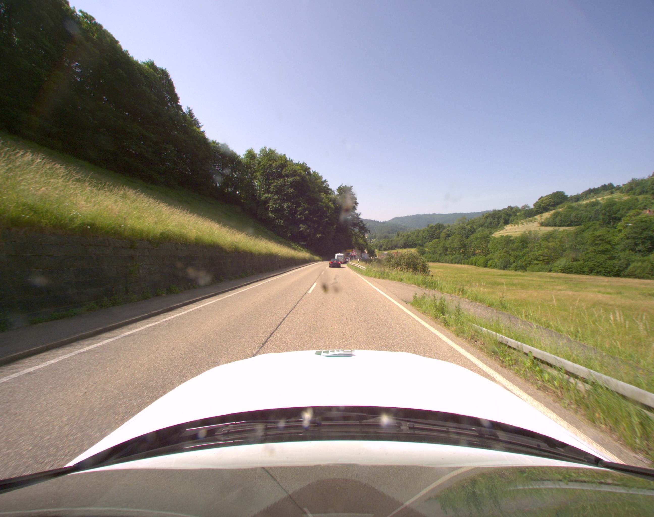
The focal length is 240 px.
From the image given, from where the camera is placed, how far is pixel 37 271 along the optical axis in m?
5.45

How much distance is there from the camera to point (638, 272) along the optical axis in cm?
7256

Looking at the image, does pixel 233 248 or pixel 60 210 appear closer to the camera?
pixel 60 210

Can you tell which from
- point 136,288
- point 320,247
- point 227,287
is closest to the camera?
point 136,288

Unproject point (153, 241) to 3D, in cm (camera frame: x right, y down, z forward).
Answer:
(-666, -58, 915)

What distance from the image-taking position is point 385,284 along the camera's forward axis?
13.4 m

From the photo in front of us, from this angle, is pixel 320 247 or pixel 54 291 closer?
pixel 54 291

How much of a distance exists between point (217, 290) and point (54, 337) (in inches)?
239

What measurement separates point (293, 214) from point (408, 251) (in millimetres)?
55815

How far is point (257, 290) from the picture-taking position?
36.9 feet

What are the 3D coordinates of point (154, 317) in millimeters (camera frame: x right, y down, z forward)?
(-4513, 1527, 6233)

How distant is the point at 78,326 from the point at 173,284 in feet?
15.6

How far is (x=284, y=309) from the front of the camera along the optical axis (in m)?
7.02

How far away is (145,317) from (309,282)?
923cm

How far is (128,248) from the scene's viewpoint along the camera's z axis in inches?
313

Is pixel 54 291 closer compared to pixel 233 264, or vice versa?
pixel 54 291

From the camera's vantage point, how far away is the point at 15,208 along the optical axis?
17.5 ft

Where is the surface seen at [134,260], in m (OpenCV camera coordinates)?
(-6.59, 0.11, 8.17)

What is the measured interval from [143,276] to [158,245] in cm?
144

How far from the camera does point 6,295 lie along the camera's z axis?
16.0 ft

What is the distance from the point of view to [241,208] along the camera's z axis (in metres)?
75.2

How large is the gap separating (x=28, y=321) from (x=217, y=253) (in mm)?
8971

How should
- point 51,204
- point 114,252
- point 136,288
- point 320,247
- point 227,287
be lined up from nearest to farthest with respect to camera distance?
point 51,204 → point 114,252 → point 136,288 → point 227,287 → point 320,247
